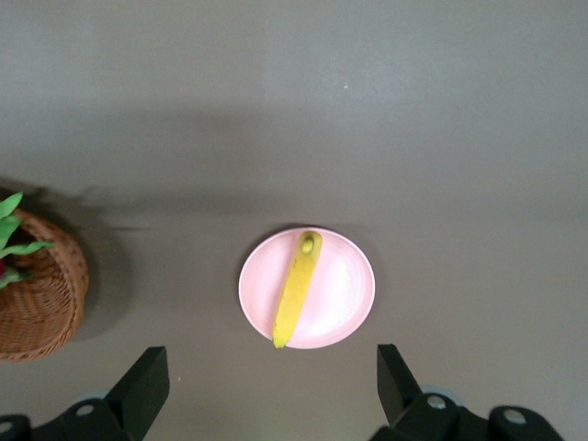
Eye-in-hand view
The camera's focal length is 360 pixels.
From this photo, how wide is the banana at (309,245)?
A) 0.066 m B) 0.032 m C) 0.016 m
B
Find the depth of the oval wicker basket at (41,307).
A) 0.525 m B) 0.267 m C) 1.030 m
A
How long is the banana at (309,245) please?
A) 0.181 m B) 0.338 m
A
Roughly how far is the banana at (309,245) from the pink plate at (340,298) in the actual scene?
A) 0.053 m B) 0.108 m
B
